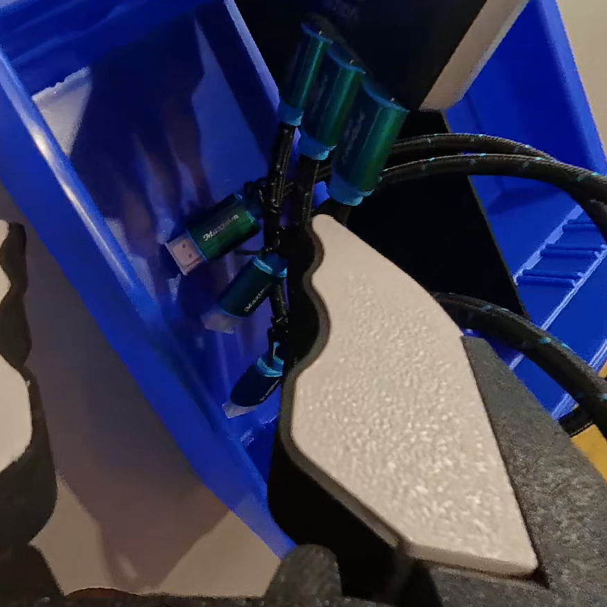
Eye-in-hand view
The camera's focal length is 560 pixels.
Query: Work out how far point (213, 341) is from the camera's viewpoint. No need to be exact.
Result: I'd say 10 inches.
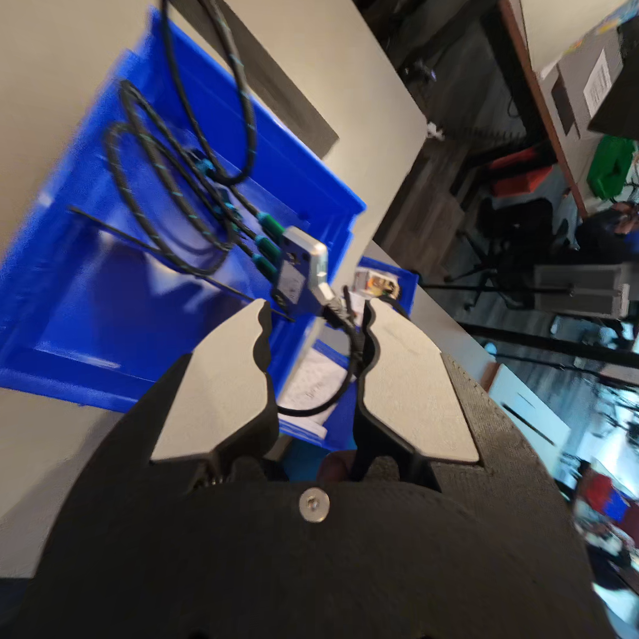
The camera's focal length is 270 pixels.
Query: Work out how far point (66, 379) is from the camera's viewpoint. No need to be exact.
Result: I'd say 9 inches.
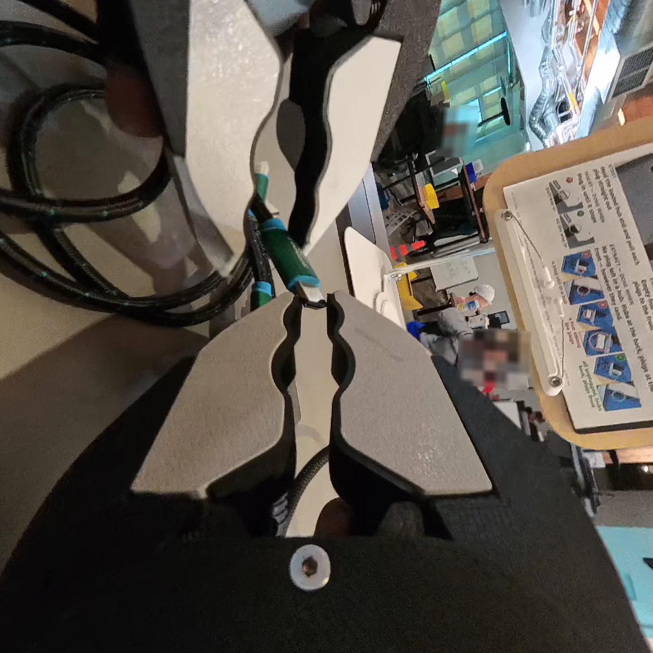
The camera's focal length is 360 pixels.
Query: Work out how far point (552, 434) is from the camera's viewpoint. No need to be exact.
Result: I'd say 60 inches.
